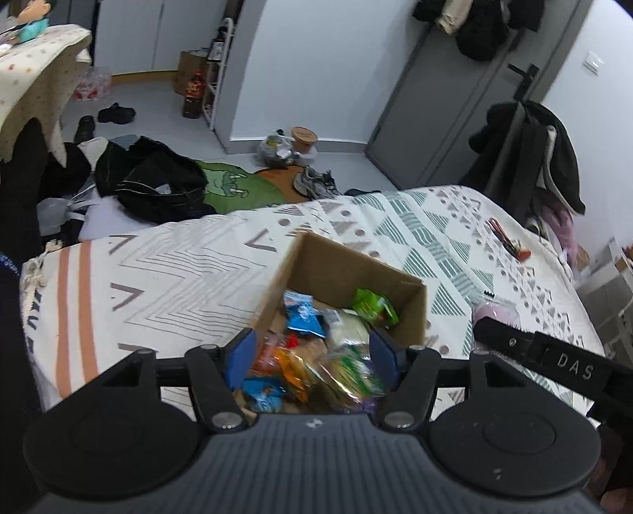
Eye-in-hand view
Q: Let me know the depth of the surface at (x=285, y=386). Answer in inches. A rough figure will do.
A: 10 inches
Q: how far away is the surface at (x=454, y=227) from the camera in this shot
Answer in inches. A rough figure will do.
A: 24 inches
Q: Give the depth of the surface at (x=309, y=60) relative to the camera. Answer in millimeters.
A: 1125 millimeters
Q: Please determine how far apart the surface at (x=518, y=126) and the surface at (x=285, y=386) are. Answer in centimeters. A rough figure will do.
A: 99 centimeters
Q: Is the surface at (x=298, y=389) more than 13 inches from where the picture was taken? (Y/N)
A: N
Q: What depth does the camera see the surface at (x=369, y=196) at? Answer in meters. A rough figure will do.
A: 0.57 meters
